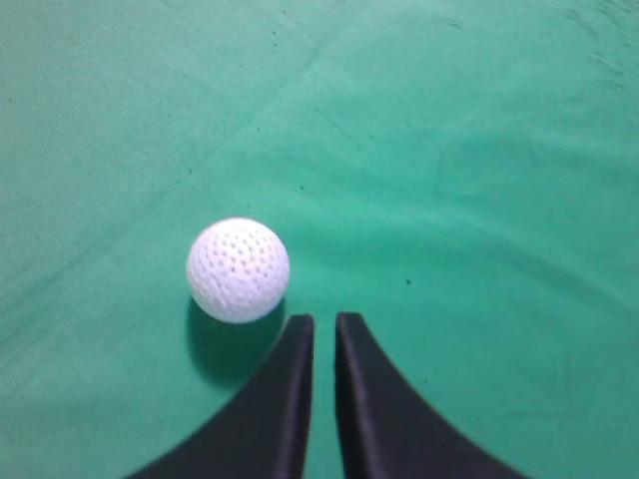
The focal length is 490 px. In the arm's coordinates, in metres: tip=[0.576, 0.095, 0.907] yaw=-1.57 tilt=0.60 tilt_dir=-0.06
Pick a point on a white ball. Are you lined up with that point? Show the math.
White ball: pixel (238, 268)
Going straight down, the gripper lands at: (316, 347)
Offset right in the picture ≈ -0.029 m
Offset up in the picture ≈ 0.027 m
Picture right, in the arm's axes = (cos(yaw), sin(yaw)) = (cos(-1.57), sin(-1.57)) = (0.001, -1.000)
Picture up, in the arm's axes = (-sin(yaw), cos(yaw)) = (1.000, 0.001)
Move = offset right * picture right + offset up * picture up = -0.029 * (0.001, -1.000) + 0.027 * (1.000, 0.001) = (0.027, 0.029) m
New position = tip + move = (0.576, 0.095) + (0.027, 0.029) = (0.603, 0.124) m
Distance to move = sqrt(0.027^2 + 0.029^2) = 0.040 m
Lined up (within 0.02 m)? 0.040 >= 0.02, so no
